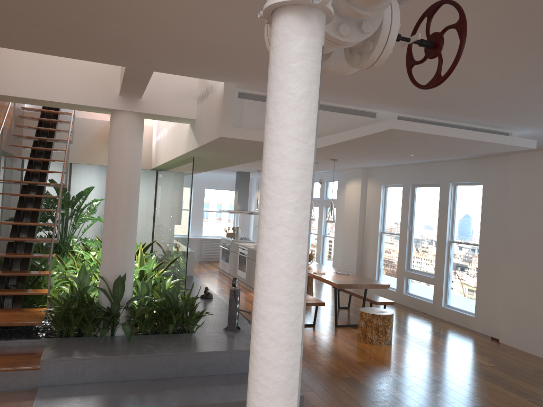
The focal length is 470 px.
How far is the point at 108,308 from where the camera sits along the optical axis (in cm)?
460

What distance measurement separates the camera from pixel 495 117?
4424 millimetres

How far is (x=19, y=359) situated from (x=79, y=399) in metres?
0.75

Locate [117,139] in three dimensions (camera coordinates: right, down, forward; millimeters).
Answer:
(-1511, -632, 4613)

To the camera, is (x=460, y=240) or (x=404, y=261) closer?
(x=460, y=240)

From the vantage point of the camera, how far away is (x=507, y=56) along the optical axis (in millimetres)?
2776

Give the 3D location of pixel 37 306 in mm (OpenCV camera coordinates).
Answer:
(-2546, 1124, 5125)

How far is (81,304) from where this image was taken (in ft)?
15.3

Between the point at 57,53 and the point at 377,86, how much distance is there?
2340 millimetres

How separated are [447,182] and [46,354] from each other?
667cm

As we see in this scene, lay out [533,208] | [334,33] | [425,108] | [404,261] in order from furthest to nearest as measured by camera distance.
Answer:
[404,261]
[533,208]
[425,108]
[334,33]

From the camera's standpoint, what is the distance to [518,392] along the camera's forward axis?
4788 millimetres

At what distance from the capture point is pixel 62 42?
3.04 m

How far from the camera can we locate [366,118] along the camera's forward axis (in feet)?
14.4

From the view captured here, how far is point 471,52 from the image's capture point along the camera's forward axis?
2.74 m

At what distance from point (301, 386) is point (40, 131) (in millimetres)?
5388

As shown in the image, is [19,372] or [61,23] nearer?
[61,23]

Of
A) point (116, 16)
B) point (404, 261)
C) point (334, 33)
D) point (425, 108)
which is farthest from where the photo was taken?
point (404, 261)

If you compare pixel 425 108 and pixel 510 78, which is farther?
pixel 425 108

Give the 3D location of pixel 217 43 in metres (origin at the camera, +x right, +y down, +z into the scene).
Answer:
(-0.33, -0.98, 2.87)

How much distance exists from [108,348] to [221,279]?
6483 mm

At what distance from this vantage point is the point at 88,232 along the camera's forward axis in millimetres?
8587

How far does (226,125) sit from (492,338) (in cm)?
544
